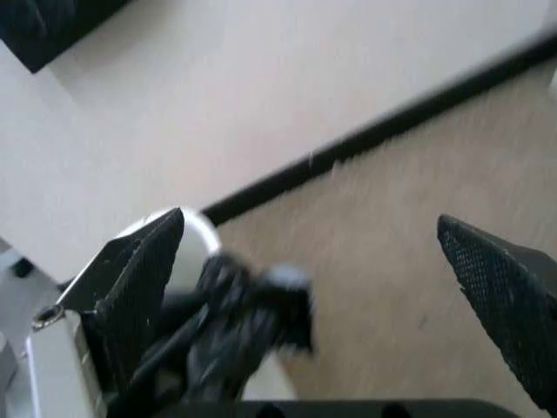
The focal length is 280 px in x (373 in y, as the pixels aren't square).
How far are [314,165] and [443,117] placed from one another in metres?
0.280

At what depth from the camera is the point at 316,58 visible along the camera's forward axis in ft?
1.758

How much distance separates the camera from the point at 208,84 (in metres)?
0.550

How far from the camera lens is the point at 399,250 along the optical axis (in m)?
0.486

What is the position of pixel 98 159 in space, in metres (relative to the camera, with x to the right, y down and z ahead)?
(-0.388, -0.086, 0.621)

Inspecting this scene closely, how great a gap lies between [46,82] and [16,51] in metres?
0.065

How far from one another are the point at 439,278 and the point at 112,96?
63.4 cm

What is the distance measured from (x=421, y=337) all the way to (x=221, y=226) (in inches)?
19.44

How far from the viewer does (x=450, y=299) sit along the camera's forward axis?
411 millimetres

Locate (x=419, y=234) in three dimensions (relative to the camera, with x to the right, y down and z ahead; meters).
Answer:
(0.250, 0.030, 0.483)

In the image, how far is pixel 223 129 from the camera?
60.5 cm

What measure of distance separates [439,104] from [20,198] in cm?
95.7

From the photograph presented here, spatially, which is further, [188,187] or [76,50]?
[188,187]

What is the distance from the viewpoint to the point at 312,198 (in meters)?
0.641

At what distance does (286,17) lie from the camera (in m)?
0.494

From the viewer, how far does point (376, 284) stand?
0.473 metres

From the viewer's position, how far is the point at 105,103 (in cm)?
55.6

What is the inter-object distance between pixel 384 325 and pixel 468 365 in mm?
112

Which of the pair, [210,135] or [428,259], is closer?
[428,259]

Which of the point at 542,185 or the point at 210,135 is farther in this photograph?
the point at 210,135

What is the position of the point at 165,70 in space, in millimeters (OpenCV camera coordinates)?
(-204, -200, 530)
